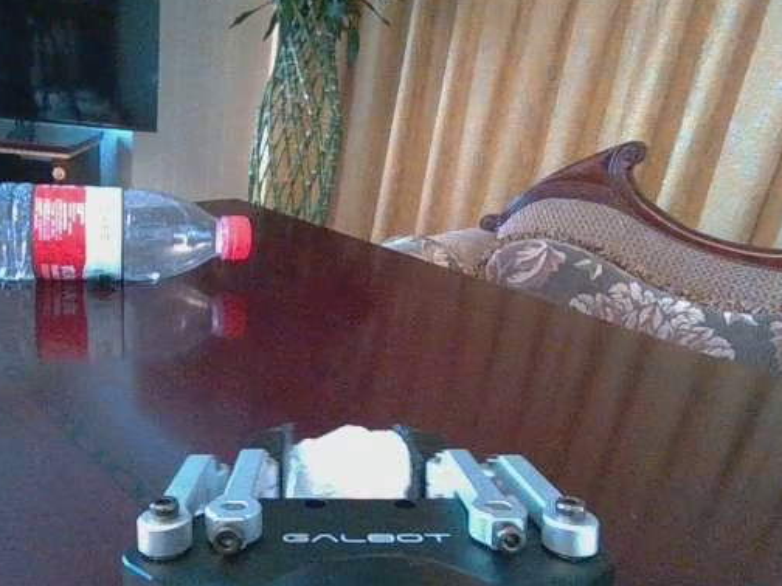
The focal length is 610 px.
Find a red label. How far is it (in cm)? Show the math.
Pixel: (59, 205)
Edges: (59, 186), (59, 278)
Size in pixels = 278 - 186 = 92 px
Physical size ≈ 6.0 cm
Distance = focal length * physical size / size in pixels = 610 * 6.0 / 92 = 39.8 cm
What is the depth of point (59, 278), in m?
0.408
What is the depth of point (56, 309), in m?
0.380
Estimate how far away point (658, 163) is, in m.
1.888
